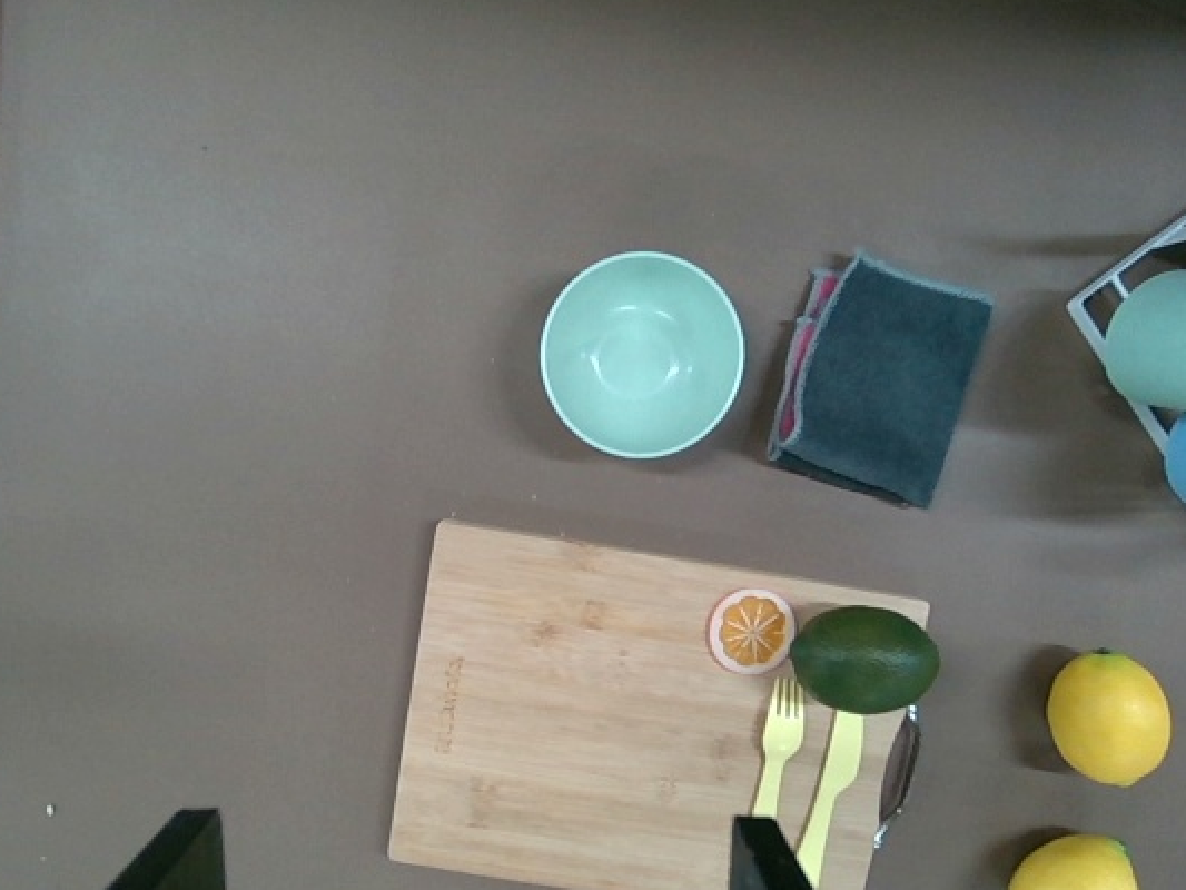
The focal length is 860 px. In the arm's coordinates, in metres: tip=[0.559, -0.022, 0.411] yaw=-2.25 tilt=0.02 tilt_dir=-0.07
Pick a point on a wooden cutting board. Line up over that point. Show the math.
Wooden cutting board: at (581, 708)
Spot straight below the gripper: (525, 550)
Error right in the picture ~ 0.036 m
Error up in the picture ~ -0.107 m
Picture right, in the arm's axes = (cos(yaw), sin(yaw)) = (cos(-2.25), sin(-2.25)) = (-0.628, -0.778)
Picture up, in the arm's axes = (-sin(yaw), cos(yaw)) = (0.778, -0.628)
Move = error right * picture right + error up * picture up = 0.036 * (-0.628, -0.778) + (-0.107) * (0.778, -0.628) = (-0.106, 0.039) m
New position = tip + move = (0.559, -0.022) + (-0.106, 0.039) = (0.453, 0.017) m
Length of the move = sqrt((-0.106)**2 + 0.039**2) = 0.113 m
Lined up to begin with (within 0.02 m)? 0.113 >= 0.02, so no
